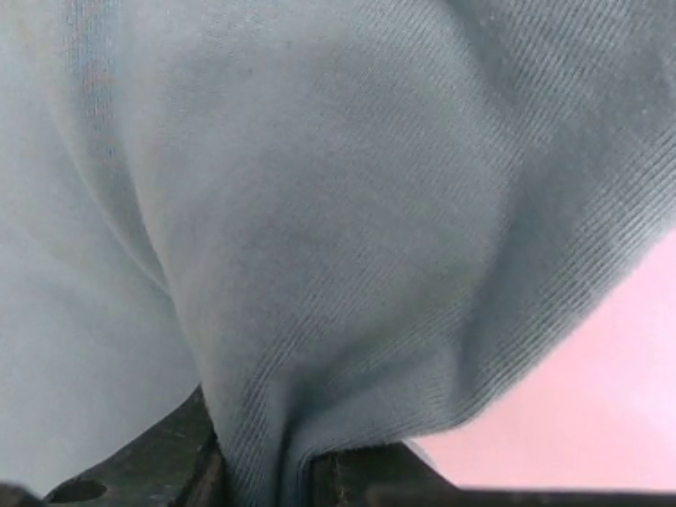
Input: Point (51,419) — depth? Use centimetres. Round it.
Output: 18cm
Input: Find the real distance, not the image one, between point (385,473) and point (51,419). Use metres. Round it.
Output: 0.13m
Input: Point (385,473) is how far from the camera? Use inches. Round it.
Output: 3in
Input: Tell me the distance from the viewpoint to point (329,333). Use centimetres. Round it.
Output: 10cm
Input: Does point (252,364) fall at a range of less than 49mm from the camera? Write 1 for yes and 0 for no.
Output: 0
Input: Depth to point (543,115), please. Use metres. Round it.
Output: 0.10m
